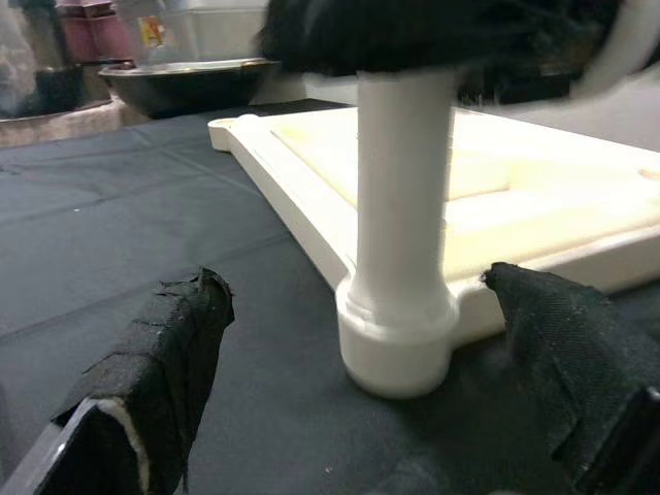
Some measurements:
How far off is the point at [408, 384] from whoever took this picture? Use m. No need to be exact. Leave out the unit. 0.19
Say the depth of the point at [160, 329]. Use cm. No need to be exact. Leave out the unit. 7
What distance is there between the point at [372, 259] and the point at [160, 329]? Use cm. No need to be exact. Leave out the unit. 10
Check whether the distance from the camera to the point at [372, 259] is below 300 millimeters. Yes
